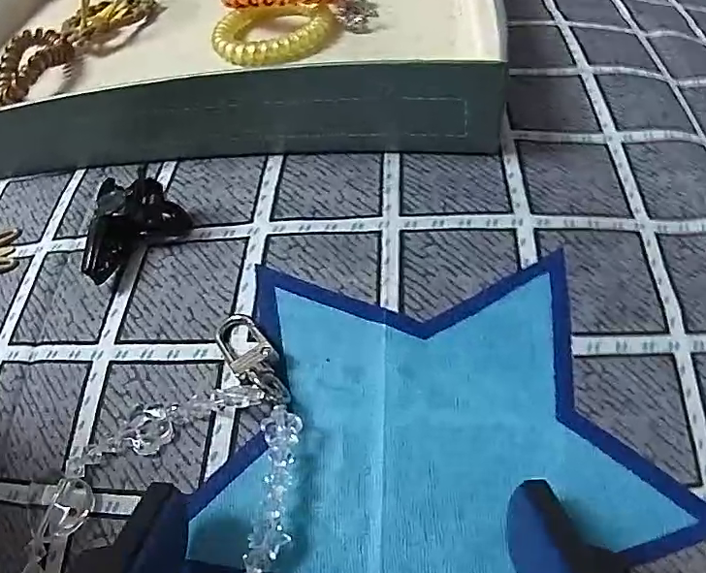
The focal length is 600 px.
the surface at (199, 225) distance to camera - 0.185 metres.
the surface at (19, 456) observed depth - 0.139 metres.
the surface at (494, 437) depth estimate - 0.133 metres.
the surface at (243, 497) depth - 0.129 metres.
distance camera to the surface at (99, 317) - 0.165 metres.
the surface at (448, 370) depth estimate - 0.145 metres.
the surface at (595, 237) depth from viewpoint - 0.167 metres.
